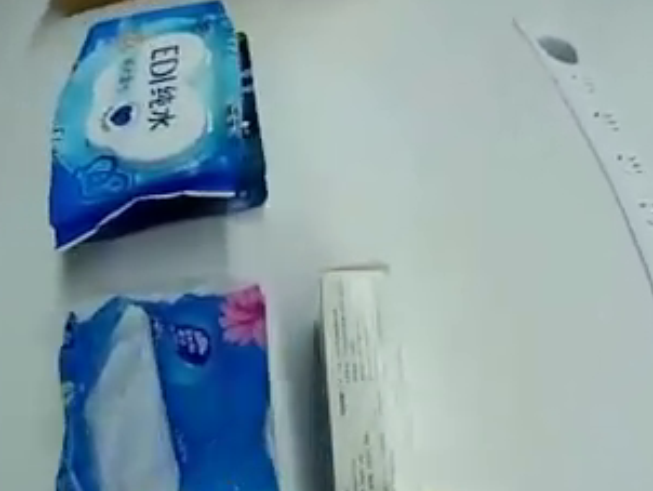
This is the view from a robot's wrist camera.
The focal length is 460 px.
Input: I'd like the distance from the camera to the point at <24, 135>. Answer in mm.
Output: ~279 mm
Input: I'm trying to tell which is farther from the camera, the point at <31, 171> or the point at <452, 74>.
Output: the point at <452, 74>
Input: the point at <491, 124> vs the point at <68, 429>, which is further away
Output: the point at <491, 124>
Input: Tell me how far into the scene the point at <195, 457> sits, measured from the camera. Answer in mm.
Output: ~142 mm
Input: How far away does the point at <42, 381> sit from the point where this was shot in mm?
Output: ~204 mm
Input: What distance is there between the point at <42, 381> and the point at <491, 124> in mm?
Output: ~323 mm
